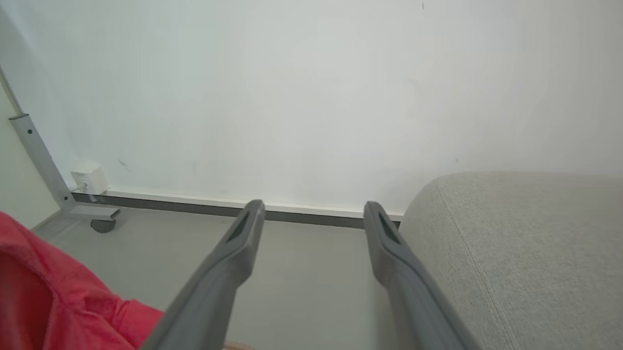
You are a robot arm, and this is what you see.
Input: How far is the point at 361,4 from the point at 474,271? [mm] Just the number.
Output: 533
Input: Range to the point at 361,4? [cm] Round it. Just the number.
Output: 53
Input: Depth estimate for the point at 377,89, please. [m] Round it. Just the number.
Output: 0.60
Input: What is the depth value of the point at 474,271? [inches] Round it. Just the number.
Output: 10
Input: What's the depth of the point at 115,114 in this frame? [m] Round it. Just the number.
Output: 0.76
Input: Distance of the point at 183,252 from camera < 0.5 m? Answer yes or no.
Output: No.
